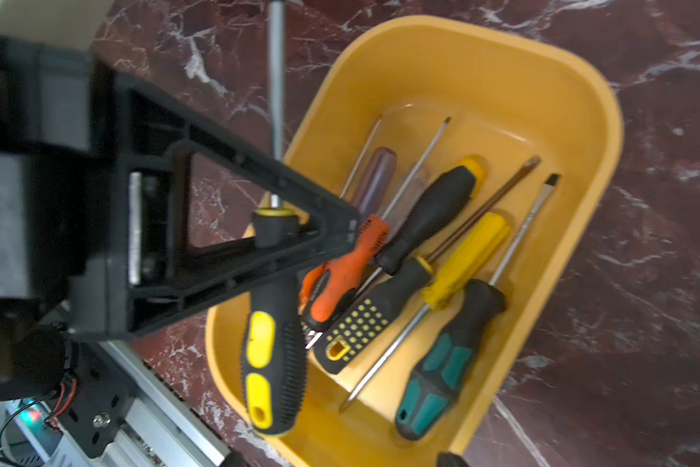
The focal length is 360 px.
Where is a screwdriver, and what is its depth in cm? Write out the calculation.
Location: (490, 232)
Opposite edges: (342, 412), (502, 216)
Size in pixels = sqrt((502 - 342)^2 + (412 - 216)^2) = 253 px
Physical size: about 15.9 cm
Distance = focal length * physical size / size in pixels = 360 * 15.9 / 253 = 22.6 cm
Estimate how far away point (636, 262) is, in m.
0.21
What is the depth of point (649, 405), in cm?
19.9
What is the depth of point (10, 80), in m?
0.07
